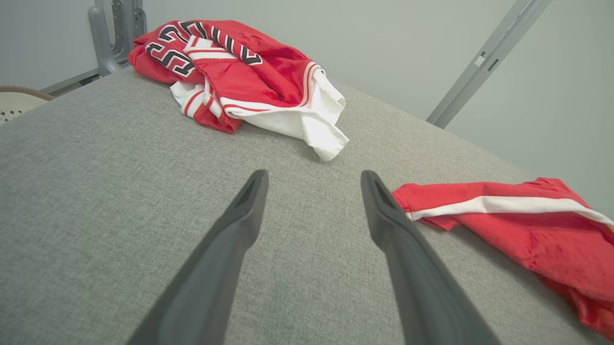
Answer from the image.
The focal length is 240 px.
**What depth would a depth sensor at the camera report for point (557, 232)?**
20.8 cm

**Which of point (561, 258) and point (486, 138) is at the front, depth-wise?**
point (561, 258)

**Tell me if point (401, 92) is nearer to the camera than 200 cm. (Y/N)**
Y

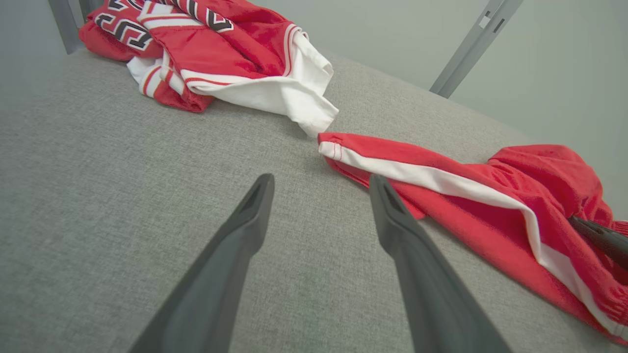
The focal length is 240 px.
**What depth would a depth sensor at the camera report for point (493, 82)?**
68.4 cm

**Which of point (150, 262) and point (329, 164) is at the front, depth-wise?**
point (150, 262)

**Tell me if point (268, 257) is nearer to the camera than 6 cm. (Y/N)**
N

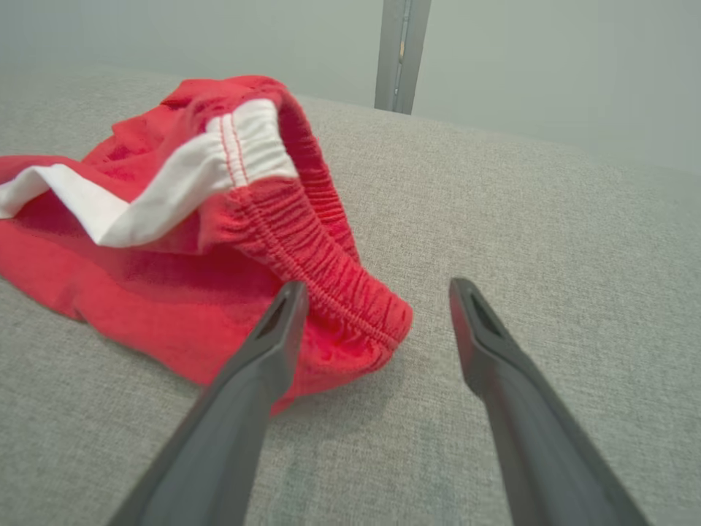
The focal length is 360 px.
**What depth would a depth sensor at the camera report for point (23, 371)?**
15.8 cm

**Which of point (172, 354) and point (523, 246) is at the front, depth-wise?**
point (172, 354)

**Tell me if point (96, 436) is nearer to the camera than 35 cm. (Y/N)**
Y

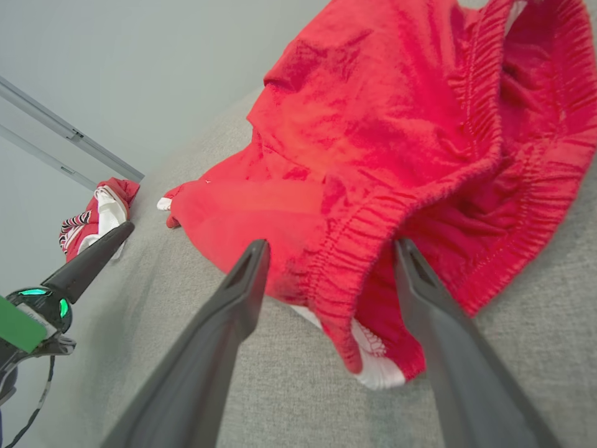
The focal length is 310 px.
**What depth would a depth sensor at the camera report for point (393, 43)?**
16.3 cm

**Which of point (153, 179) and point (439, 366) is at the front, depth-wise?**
point (439, 366)

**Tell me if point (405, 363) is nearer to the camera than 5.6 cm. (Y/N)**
N

